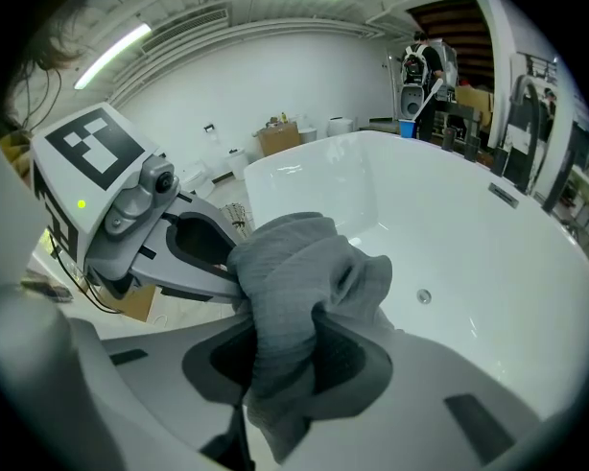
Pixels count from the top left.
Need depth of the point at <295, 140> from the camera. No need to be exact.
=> approximately 2.08 m
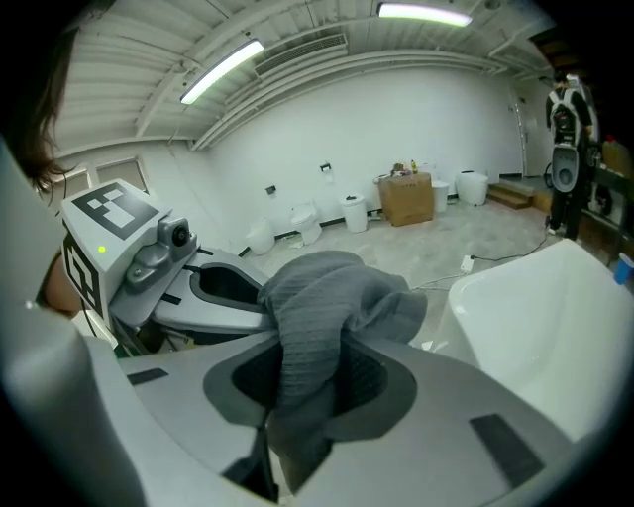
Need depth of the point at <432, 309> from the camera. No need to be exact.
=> approximately 0.78 m
